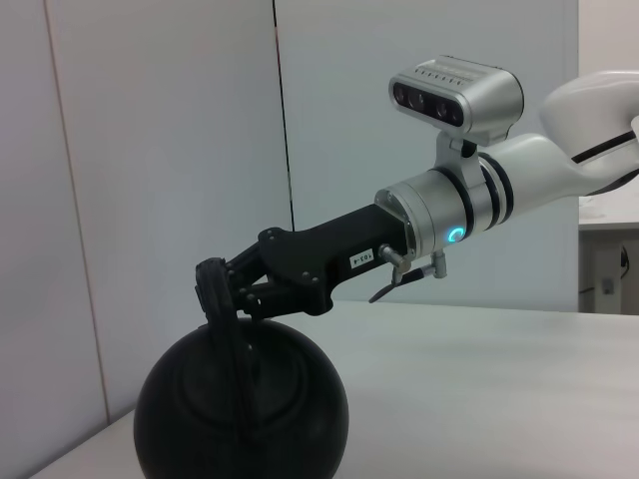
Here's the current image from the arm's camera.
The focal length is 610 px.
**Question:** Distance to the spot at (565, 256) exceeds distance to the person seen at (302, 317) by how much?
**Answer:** not visible

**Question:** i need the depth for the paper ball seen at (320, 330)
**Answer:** no paper ball in this image

**Question:** Guess how far the spot at (360, 29) is from the lens.
**Answer:** 813 millimetres

**Question:** Point to a white panelled wall, then give the depth in mm.
**Answer:** (161, 180), 656 millimetres

**Question:** Please estimate how far the spot at (491, 232) lies from the spot at (600, 337).
**Answer:** 190 millimetres

